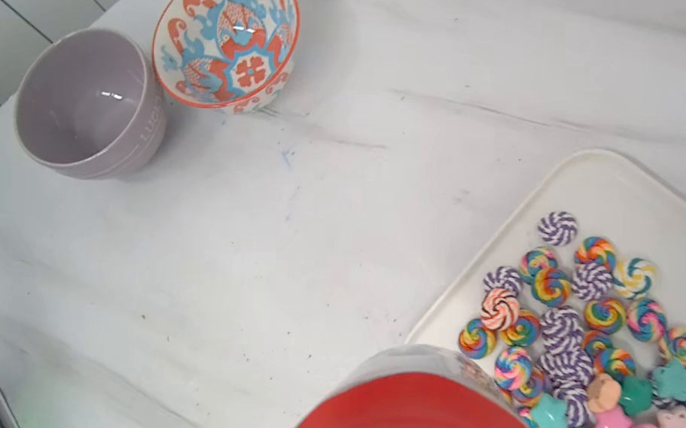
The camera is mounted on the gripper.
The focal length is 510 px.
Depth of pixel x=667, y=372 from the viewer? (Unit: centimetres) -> 28.7
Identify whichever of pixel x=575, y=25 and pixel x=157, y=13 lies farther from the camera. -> pixel x=157, y=13
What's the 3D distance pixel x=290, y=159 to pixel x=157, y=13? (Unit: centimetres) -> 20.8
